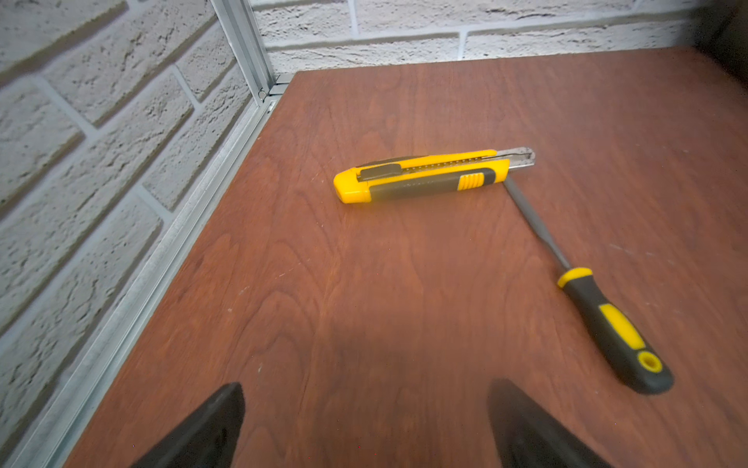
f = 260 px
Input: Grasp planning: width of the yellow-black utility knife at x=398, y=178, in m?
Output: 0.030 m.
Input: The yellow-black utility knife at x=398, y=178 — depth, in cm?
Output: 20.9 cm.
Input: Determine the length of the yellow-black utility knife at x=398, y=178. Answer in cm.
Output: 15.8 cm.
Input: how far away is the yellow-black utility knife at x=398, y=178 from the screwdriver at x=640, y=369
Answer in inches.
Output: 6.6 in.
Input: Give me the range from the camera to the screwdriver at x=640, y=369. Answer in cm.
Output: 11.8 cm.
